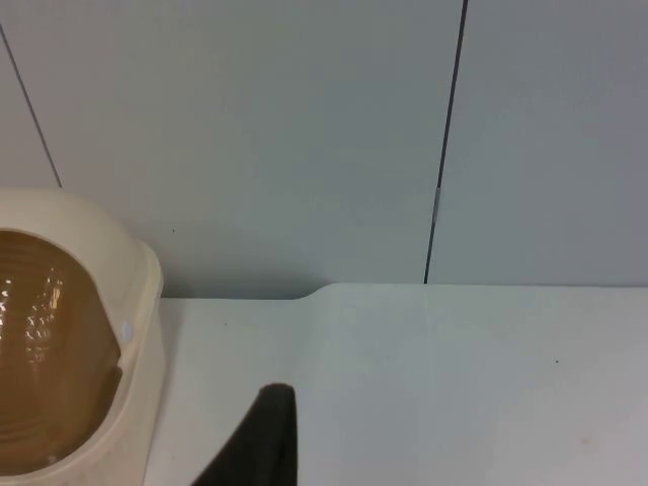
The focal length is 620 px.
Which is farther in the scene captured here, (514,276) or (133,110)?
(514,276)

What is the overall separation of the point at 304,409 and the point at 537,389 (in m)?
0.236

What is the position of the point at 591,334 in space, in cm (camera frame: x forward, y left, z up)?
(68.4, -29.5, -8.1)

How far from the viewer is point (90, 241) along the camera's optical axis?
18.43 inches

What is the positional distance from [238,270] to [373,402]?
22.9cm

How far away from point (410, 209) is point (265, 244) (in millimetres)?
169

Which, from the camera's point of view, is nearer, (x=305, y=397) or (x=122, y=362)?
(x=122, y=362)

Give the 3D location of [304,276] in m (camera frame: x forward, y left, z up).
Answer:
(0.738, 0.023, -0.019)

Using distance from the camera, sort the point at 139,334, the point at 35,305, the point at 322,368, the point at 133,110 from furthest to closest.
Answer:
the point at 322,368 > the point at 133,110 > the point at 139,334 > the point at 35,305

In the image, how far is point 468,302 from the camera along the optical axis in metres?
0.722

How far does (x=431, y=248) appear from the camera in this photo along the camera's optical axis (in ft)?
2.287

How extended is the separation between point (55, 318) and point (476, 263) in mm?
456

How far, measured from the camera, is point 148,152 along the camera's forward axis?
613 millimetres

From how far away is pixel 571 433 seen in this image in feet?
1.934

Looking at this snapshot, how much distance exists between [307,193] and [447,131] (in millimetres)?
156

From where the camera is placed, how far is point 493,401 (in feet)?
2.025

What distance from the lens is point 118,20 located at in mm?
517

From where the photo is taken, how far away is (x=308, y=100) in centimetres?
56.4

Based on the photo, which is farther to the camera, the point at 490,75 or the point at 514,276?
the point at 514,276

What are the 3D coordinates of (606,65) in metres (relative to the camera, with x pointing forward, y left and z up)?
(0.531, -0.242, 0.167)

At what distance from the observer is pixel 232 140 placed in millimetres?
598

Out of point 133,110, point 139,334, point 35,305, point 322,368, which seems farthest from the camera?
point 322,368

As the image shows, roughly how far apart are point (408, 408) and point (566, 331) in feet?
0.689
